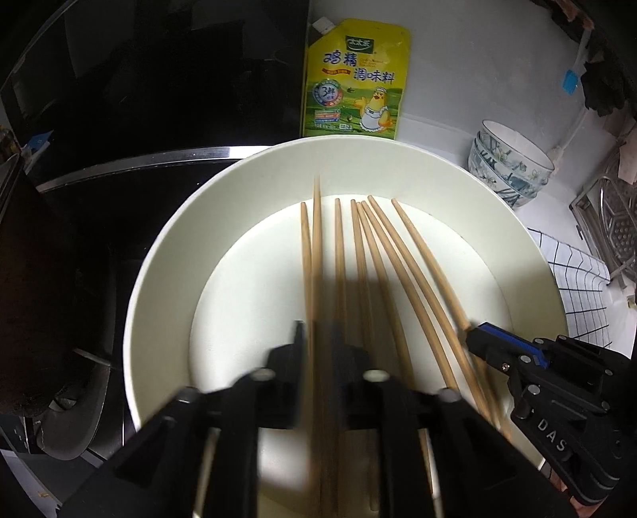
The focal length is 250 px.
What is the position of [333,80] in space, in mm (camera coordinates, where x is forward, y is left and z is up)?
(225, -17, 219)

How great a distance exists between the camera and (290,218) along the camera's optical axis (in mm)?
191

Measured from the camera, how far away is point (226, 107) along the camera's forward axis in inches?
8.23

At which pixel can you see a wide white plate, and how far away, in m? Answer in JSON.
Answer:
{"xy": [159, 279], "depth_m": 0.112}

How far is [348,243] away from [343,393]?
0.420 ft

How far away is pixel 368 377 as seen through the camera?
0.077 meters

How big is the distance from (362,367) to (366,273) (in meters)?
0.096

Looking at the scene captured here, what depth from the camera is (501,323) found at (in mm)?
167

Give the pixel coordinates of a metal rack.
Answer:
[613,227]

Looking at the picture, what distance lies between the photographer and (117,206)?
0.216 m

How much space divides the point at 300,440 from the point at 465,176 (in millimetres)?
228

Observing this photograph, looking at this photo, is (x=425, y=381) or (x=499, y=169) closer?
(x=425, y=381)

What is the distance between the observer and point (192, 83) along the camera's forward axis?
0.176 metres

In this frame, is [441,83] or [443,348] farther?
[441,83]

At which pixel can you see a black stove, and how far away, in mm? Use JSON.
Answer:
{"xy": [139, 100], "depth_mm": 177}

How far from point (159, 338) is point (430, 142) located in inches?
15.85

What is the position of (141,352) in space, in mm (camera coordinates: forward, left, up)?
(91, 86, -41)

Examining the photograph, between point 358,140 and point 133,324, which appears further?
point 358,140

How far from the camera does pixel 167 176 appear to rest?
24.2 centimetres

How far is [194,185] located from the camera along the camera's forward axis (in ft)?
0.775

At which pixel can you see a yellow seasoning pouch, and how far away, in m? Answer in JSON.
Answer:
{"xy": [354, 80], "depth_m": 0.230}
